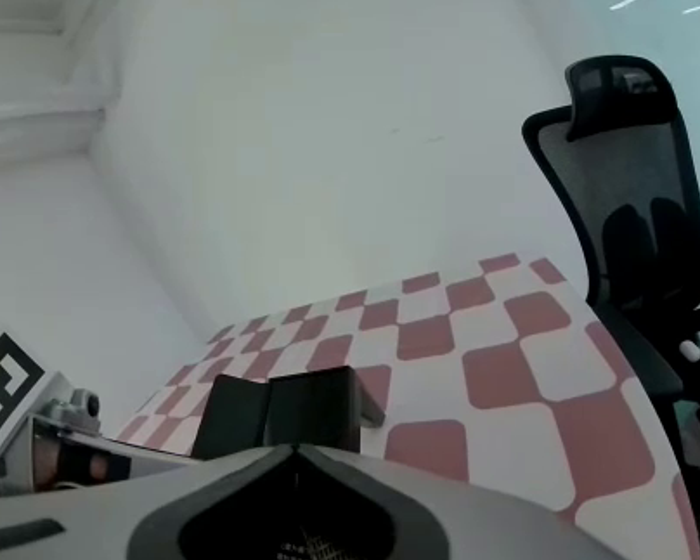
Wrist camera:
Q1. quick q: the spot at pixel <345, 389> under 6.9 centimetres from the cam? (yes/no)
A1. No.

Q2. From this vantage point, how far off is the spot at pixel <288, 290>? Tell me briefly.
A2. I'd say 123.2 centimetres.

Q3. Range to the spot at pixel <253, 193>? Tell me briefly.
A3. Approximately 106.2 centimetres.

